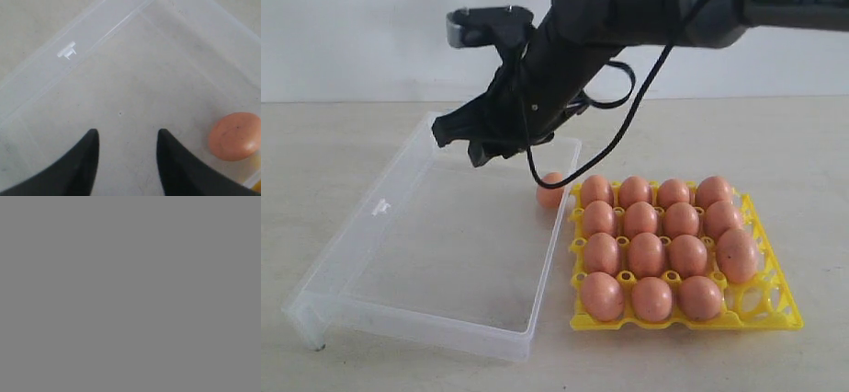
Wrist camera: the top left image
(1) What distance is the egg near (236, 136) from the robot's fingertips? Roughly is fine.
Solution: 12 centimeters
